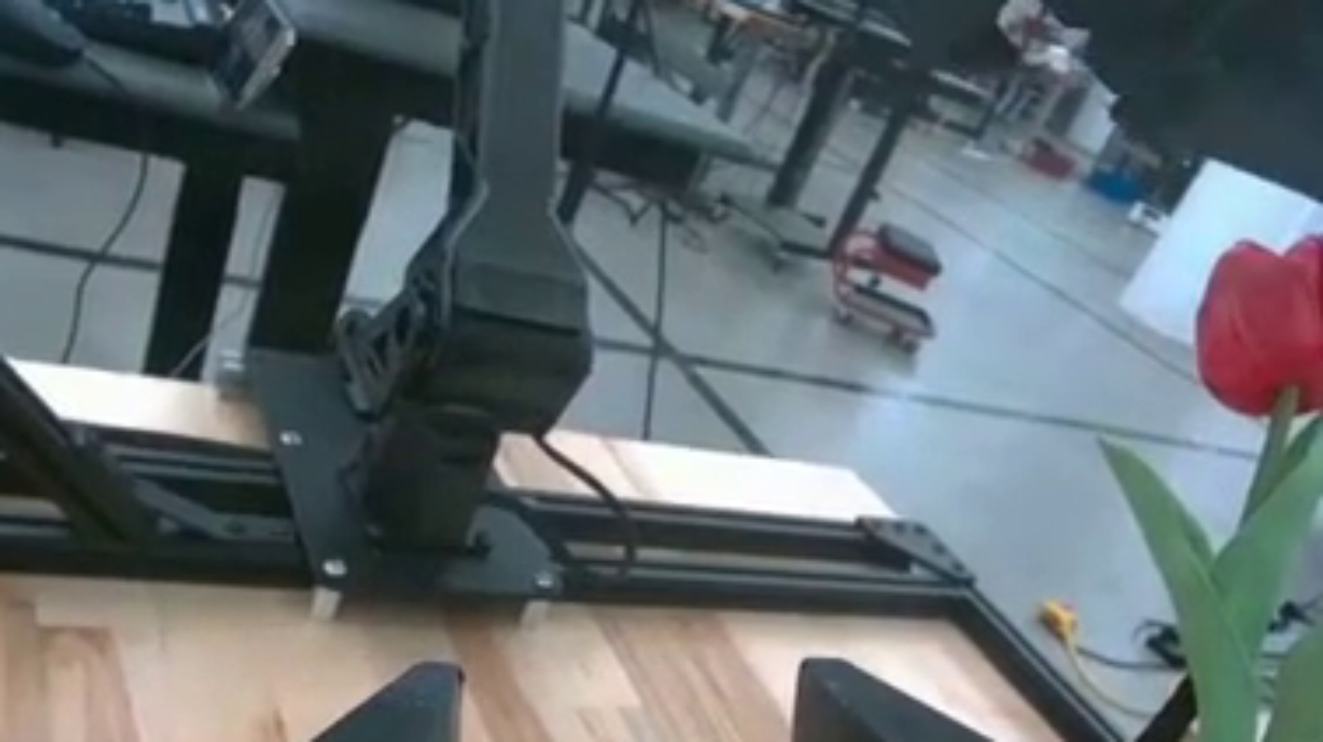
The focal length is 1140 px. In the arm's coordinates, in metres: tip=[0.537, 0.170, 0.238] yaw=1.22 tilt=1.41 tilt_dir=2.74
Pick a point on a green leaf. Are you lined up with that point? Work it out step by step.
Green leaf: pixel (1223, 659)
Going straight down, the gripper lands: below the picture
Error right in the picture ~ 0.190 m
Error up in the picture ~ 0.140 m
Picture right, in the arm's axes = (cos(yaw), sin(yaw)) = (cos(1.22), sin(1.22)) = (0.344, 0.939)
Picture up, in the arm's axes = (-sin(yaw), cos(yaw)) = (-0.939, 0.344)
Move = error right * picture right + error up * picture up = 0.190 * (0.344, 0.939) + 0.140 * (-0.939, 0.344) = (-0.066, 0.227) m
Goal = tip + move = (0.537, 0.170) + (-0.066, 0.227) = (0.471, 0.397) m
Distance to move = sqrt((-0.066)**2 + 0.227**2) = 0.236 m
Lined up (within 0.02 m)? 0.236 >= 0.02, so no
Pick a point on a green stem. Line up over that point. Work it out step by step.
Green stem: pixel (1282, 400)
Going straight down, the gripper lands: below the picture
Error right in the picture ~ 0.184 m
Error up in the picture ~ 0.174 m
Picture right, in the arm's axes = (cos(yaw), sin(yaw)) = (cos(1.22), sin(1.22)) = (0.344, 0.939)
Picture up, in the arm's axes = (-sin(yaw), cos(yaw)) = (-0.939, 0.344)
Move = error right * picture right + error up * picture up = 0.184 * (0.344, 0.939) + 0.174 * (-0.939, 0.344) = (-0.100, 0.233) m
Goal = tip + move = (0.537, 0.170) + (-0.100, 0.233) = (0.437, 0.403) m
Distance to move = sqrt((-0.100)**2 + 0.233**2) = 0.254 m
Lined up to begin with (within 0.02 m)? 0.254 >= 0.02, so no
